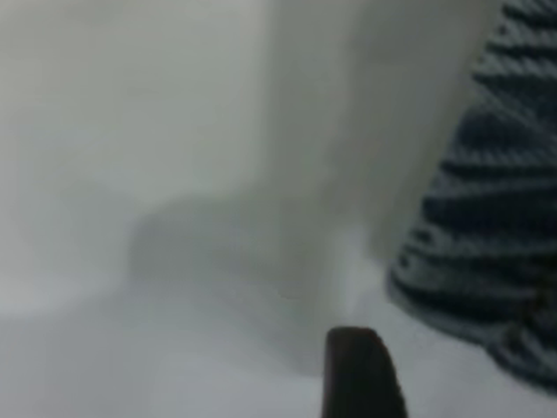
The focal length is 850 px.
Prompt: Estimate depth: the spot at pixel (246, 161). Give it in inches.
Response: 6.1 inches.

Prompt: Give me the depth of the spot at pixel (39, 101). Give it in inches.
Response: 5.8 inches.

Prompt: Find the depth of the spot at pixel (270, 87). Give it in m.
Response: 0.150 metres.

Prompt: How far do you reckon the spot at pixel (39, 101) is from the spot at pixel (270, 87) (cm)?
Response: 4.0 centimetres.

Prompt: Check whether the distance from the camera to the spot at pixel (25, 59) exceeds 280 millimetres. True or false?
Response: False.

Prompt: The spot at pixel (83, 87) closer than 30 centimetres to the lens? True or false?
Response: True.

